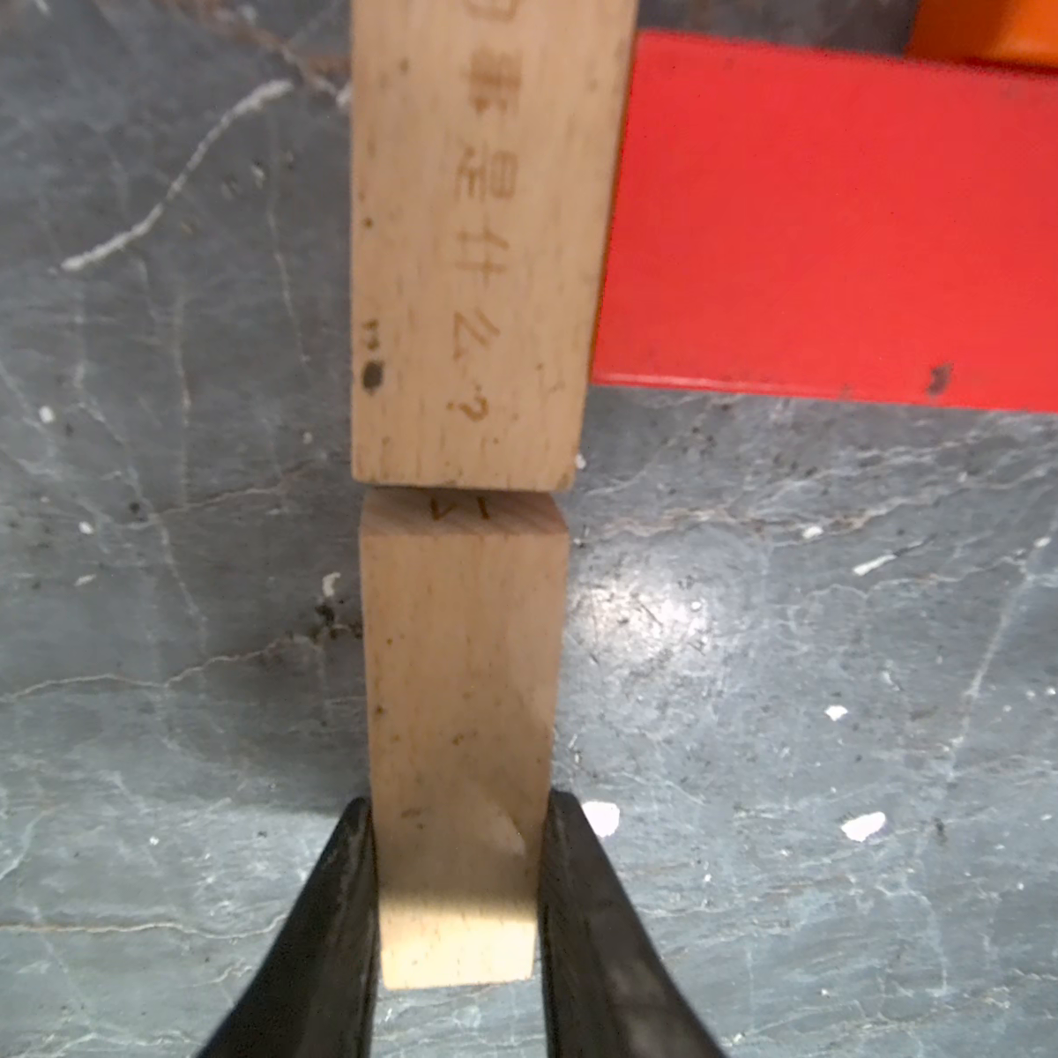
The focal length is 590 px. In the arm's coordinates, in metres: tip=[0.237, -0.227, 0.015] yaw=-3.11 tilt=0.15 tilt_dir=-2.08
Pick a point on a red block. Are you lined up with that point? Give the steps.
Red block: at (890, 229)
Where the gripper would land: (462, 840)
Offset right in the picture ~ 0.042 m
Offset up in the picture ~ 0.084 m
Picture right, in the arm's axes = (cos(yaw), sin(yaw)) = (cos(-3.11), sin(-3.11)) = (-1.000, -0.032)
Picture up, in the arm's axes = (-sin(yaw), cos(yaw)) = (0.032, -1.000)
Move = offset right * picture right + offset up * picture up = 0.042 * (-1.000, -0.032) + 0.084 * (0.032, -1.000) = (-0.039, -0.085) m
Goal = tip + move = (0.237, -0.227) + (-0.039, -0.085) = (0.198, -0.312) m
Distance to move = sqrt((-0.039)**2 + (-0.085)**2) = 0.094 m
Lined up (within 0.02 m)? 0.094 >= 0.02, so no
